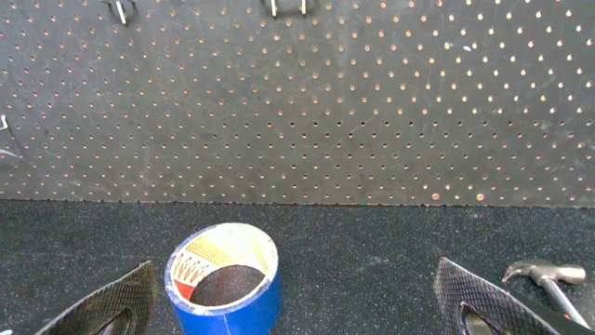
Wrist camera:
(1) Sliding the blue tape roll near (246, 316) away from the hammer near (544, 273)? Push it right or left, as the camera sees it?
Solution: left
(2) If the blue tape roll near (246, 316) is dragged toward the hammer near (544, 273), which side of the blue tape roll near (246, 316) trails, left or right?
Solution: left
